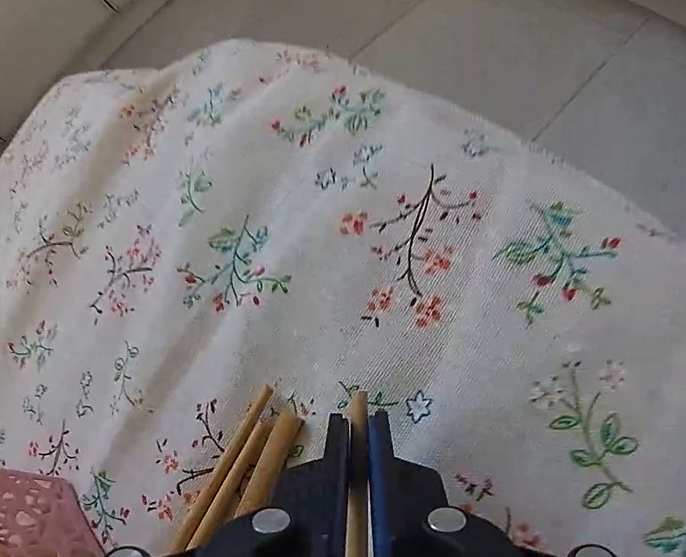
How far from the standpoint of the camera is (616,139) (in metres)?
0.42

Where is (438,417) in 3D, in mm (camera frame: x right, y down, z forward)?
(29, 43, 139)

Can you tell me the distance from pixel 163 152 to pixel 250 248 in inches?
4.16

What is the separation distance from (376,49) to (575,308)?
0.58m

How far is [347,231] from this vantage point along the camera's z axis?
0.18 m

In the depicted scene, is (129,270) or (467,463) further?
(129,270)

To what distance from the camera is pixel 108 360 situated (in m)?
0.21

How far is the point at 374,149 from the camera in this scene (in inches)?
7.44

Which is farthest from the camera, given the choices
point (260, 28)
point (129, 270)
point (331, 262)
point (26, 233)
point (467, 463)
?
point (260, 28)

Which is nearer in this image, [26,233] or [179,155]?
[179,155]

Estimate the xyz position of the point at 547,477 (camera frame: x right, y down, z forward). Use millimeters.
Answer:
(60, 57, 119)

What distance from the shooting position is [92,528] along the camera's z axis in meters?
0.18

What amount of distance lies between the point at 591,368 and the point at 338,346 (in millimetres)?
84

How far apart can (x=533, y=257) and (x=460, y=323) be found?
33 millimetres

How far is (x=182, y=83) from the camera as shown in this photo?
27.7 centimetres

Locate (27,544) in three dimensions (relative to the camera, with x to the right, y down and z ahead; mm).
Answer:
(-130, 104, 136)

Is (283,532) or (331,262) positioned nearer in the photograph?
(283,532)

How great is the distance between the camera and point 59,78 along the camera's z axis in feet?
2.98

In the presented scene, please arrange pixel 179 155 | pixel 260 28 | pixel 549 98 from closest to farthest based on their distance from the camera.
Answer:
pixel 179 155, pixel 549 98, pixel 260 28

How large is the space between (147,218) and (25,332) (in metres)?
0.12

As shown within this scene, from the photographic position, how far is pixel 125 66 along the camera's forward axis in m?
0.92

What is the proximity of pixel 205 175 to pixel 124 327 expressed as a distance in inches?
3.27

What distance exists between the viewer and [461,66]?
536 mm
